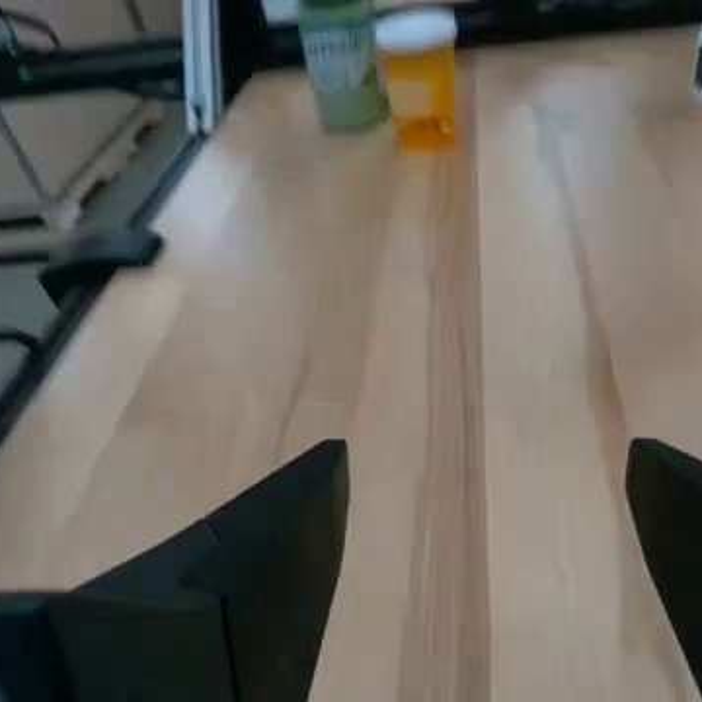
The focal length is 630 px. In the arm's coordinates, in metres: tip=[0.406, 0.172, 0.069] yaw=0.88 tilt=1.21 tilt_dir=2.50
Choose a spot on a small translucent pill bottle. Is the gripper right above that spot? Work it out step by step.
Small translucent pill bottle: at (416, 32)
Where the gripper would land: (512, 652)
Error right in the image ≈ -0.017 m
Error up in the image ≈ 0.296 m
Image right, in the arm's axes = (cos(yaw), sin(yaw)) = (cos(0.88), sin(0.88)) = (0.637, 0.771)
Image up, in the arm's axes = (-sin(yaw), cos(yaw)) = (-0.771, 0.637)
Move = error right × image right + error up × image up = -0.017 × (0.637, 0.771) + 0.296 × (-0.771, 0.637) = (-0.239, 0.175) m
New position = tip + move = (0.406, 0.172) + (-0.239, 0.175) = (0.167, 0.347) m
Distance to move = √((-0.239)² + 0.175²) = 0.296 m
Lined up (within 0.02 m)? 0.296 ≥ 0.02, so no
